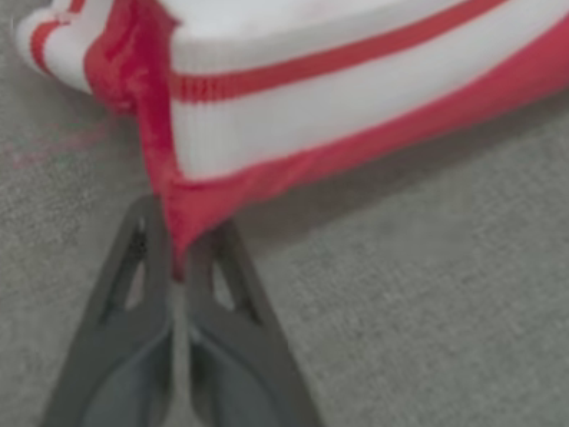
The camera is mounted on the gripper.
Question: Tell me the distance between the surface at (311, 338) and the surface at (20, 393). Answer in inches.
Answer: 2.1

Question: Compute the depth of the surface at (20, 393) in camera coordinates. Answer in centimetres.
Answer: 11.4

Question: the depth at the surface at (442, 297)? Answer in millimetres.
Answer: 143

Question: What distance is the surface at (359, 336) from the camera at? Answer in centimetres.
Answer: 13.6

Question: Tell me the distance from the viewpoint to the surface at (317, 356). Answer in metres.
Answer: 0.132

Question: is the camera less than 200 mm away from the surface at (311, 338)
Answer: Yes.

